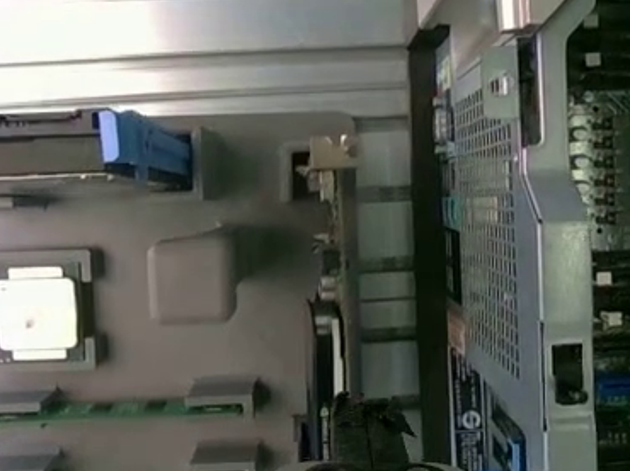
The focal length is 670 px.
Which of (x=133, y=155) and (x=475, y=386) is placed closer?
(x=133, y=155)

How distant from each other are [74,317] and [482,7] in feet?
0.850

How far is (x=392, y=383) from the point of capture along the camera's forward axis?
0.382m

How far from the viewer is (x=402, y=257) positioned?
0.379 m

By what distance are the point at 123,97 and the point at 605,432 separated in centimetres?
32.4

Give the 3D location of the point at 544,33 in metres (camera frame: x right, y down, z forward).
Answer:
(0.076, -0.067, 0.218)

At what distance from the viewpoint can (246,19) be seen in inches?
14.61

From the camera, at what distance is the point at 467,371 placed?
36.3 centimetres

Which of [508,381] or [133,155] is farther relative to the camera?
[508,381]

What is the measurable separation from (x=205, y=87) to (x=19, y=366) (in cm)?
18.1

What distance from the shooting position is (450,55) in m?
0.322

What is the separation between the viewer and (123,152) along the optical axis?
0.215 m

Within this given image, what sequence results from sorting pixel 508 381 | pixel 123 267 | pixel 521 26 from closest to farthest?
pixel 521 26
pixel 508 381
pixel 123 267

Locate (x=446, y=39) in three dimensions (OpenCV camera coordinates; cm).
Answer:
(6.6, -9.7, 32.8)

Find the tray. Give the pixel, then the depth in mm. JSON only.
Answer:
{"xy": [159, 369], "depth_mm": 376}

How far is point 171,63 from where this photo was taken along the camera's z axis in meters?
0.373

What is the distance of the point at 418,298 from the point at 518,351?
0.127 metres

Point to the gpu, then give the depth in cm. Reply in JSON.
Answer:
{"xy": [329, 318], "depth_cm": 30.1}

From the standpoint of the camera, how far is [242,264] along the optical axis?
37.4 centimetres
